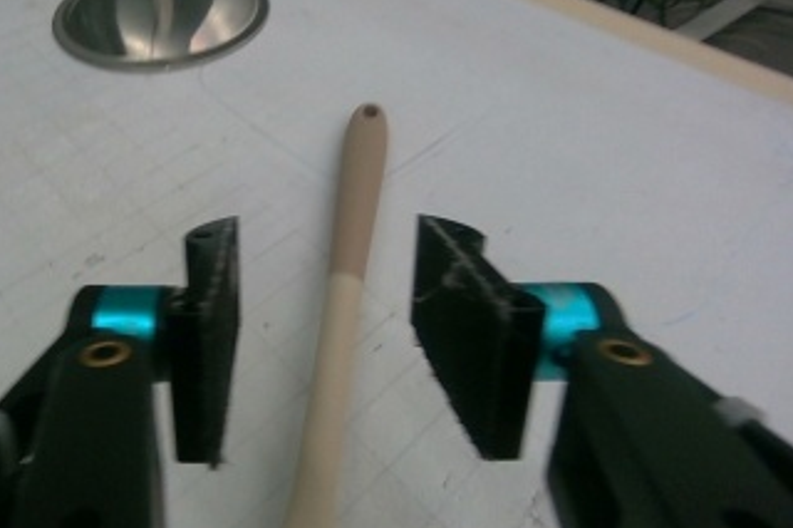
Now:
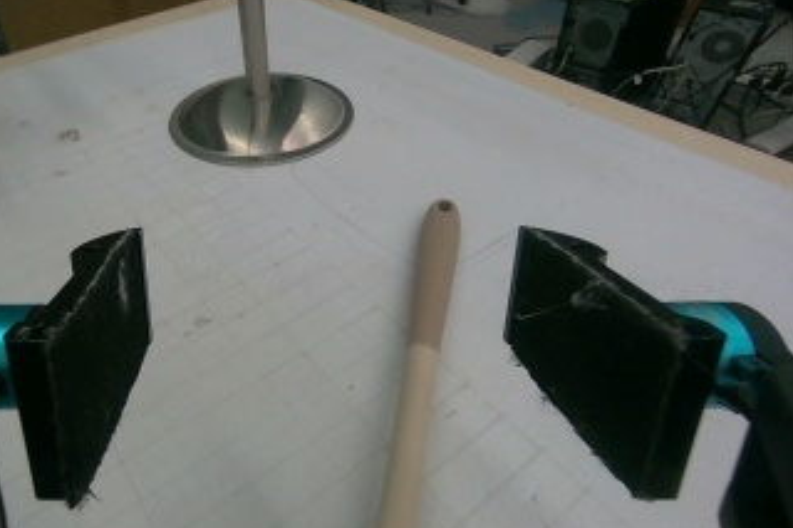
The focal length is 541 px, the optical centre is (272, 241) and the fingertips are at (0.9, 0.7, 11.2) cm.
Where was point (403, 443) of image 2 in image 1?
[322, 387]
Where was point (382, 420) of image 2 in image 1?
[302, 360]
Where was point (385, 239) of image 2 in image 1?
[305, 151]
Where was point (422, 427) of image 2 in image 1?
[345, 367]
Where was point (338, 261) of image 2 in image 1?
[251, 180]
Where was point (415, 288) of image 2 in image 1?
[337, 207]
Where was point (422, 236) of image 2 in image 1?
[346, 147]
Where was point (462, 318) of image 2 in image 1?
[389, 238]
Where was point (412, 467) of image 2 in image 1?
[333, 412]
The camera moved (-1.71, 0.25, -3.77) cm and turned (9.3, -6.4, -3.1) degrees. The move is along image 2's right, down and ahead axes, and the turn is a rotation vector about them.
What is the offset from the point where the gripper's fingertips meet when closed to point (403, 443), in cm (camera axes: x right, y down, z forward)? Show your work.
Match in image 1: (322, 387)
Lens distortion: small
With the camera's turn undone = (322, 387) rotated by (-9.3, 6.4, 3.1) degrees = (378, 494)
Parallax in y = 494 − 443 = 51 px
Pixels from centre = 494 − 241 = 253 px
Depth = (focal length × move down − pixels from centre × move ahead) ÷ parallax = (541 × 0.25 − 253 × (-3.77)) ÷ 51 = (135.25 − (-953.81)) ÷ 51 = 1089.06 ÷ 51 = 21.4 cm
Right of the camera = (x − centre x) × depth ÷ focal length = (403 − 272) × 21.4 ÷ 541 = 5.2 cm
Down from the camera = (y − centre y) × depth ÷ focal length = (443 − 241) × 21.4 ÷ 541 = 8.0 cm
Offset = (right, down, depth) − fingertips = (5.2, 8.0, 21.4) − (0.9, 0.7, 11.2) = (4.3, 7.3, 10.2) cm
Between the fingers? no
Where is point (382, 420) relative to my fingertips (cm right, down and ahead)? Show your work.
Match in image 1: (302, 360)
Lens distortion: small
With the camera's turn undone = (302, 360) rotated by (-9.3, 6.4, 3.1) degrees = (357, 462)
Parallax in y = 462 − 420 = 42 px
Pixels from centre = 462 − 241 = 221 px
Depth = (focal length × move down − pixels from centre × move ahead) ÷ parallax = (541 × 0.25 − 221 × (-3.77)) ÷ 42 = (135.25 − (-833.17)) ÷ 42 = 968.42 ÷ 42 = 23.1 cm
Right of the camera = (x − centre x) × depth ÷ focal length = (382 − 272) × 23.1 ÷ 541 = 4.7 cm
Down from the camera = (y − centre y) × depth ÷ focal length = (420 − 241) × 23.1 ÷ 541 = 7.6 cm
Offset = (right, down, depth) − fingertips = (4.7, 7.6, 23.1) − (0.9, 0.7, 11.2) = (3.8, 6.9, 11.9) cm
Between the fingers? no
